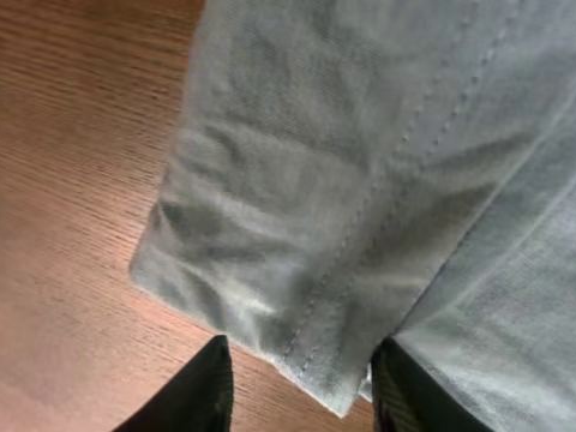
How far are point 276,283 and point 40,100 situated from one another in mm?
90

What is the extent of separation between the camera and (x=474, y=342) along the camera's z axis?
91mm

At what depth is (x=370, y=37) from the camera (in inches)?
2.90

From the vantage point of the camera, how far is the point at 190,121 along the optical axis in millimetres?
97

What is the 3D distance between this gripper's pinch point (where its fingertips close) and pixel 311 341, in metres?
0.004

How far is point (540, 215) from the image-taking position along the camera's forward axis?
74mm

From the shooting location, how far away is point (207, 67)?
3.57 inches

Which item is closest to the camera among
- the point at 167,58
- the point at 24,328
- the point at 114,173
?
the point at 167,58

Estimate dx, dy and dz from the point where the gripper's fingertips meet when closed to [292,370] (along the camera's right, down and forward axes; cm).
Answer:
(-0.2, 0.6, 0.6)

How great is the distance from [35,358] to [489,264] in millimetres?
212

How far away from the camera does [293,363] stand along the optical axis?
10.0 centimetres

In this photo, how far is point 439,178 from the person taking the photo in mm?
78

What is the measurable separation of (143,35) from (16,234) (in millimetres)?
106

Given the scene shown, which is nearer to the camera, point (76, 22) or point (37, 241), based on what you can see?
point (76, 22)

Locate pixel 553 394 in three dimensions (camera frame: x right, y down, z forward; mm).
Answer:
(63, 42, 88)

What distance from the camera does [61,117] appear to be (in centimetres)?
11.7

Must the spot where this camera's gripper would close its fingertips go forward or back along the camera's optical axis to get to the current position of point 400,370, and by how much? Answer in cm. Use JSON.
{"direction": "back", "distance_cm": 2.3}

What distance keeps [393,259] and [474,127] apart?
3.2 centimetres

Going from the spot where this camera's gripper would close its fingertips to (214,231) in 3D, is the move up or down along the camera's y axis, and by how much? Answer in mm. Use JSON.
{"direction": "up", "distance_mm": 30}

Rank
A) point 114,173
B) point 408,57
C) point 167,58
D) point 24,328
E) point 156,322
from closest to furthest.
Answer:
point 408,57, point 167,58, point 114,173, point 156,322, point 24,328

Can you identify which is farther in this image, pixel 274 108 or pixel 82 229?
pixel 82 229

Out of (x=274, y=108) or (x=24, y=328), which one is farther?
(x=24, y=328)

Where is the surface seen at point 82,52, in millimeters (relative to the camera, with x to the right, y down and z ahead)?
(-54, -43, 104)

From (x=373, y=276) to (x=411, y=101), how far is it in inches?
1.51

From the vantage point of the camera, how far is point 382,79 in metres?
0.076

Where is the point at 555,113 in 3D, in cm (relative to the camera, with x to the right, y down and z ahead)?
(4.7, -1.8, 6.6)

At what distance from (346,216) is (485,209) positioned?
1.13 inches
